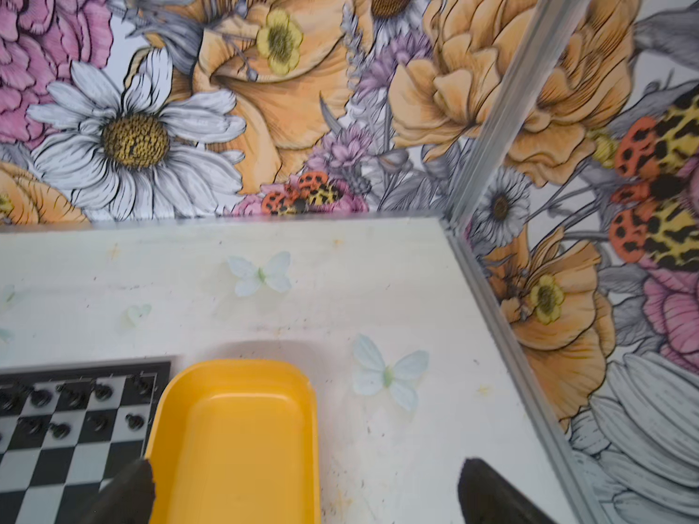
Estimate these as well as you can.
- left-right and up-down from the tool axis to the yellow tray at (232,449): 8.0 cm left, then 21.7 cm down.
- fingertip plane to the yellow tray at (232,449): 18.4 cm.
